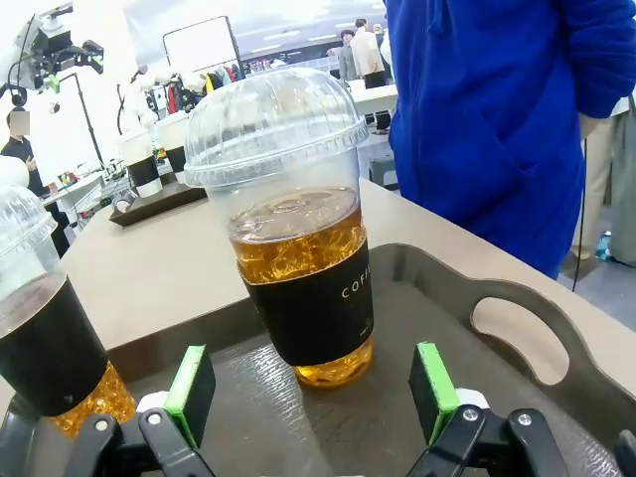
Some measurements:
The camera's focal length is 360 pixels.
Distance from camera to point (x=215, y=280) minus distance to point (x=359, y=444): what is it?
(a) 0.712 m (b) 0.384 m (c) 0.207 m
c

How far away does point (x=363, y=49) sit from the point where this was shot?
(a) 9.572 m (b) 4.514 m (c) 20.297 m (d) 43.040 m
b

What's the camera-distance offset of point (x=160, y=61) beyond point (x=215, y=126)?
(a) 4.045 m (b) 6.875 m
a

